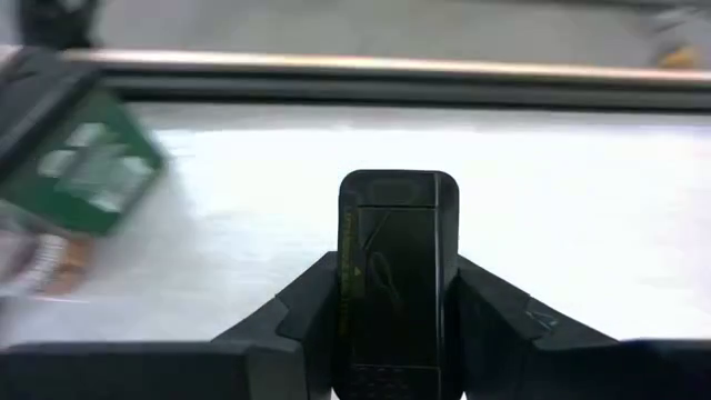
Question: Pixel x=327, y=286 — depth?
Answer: Estimated at 8.2 cm.

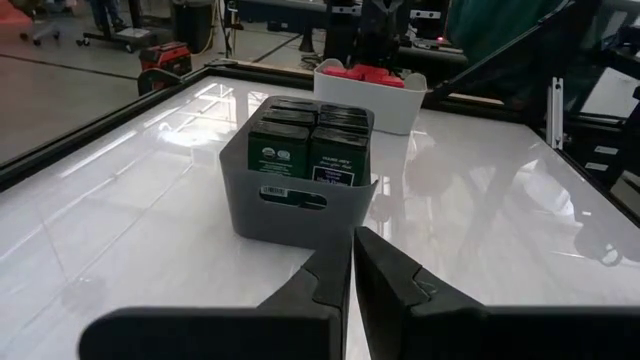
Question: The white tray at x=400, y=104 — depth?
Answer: Estimated at 55.3 cm.

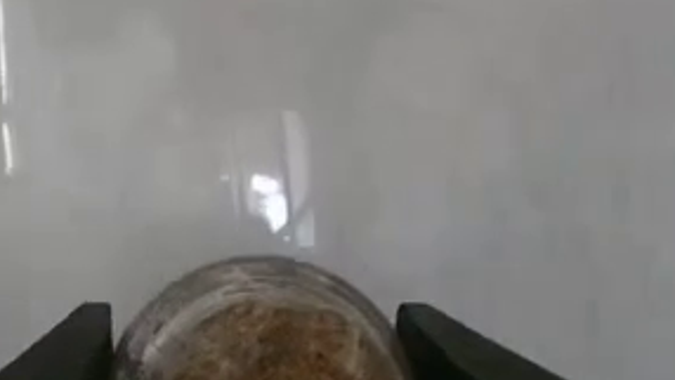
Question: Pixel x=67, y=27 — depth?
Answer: Estimated at 16.6 cm.

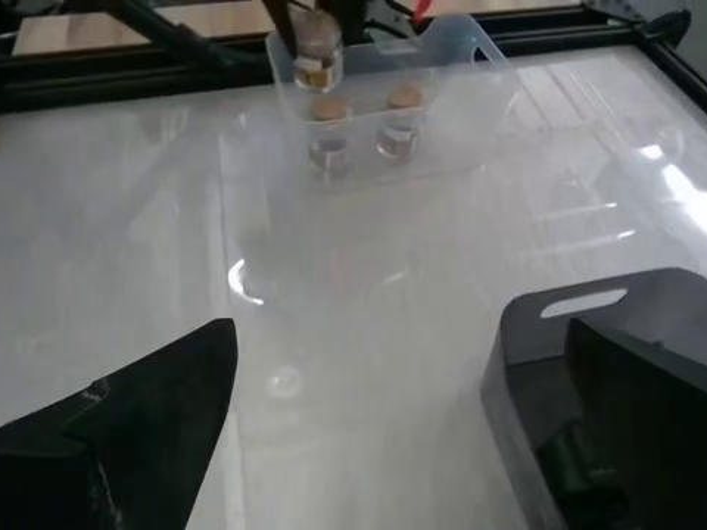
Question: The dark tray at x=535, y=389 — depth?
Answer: Estimated at 31.0 cm.

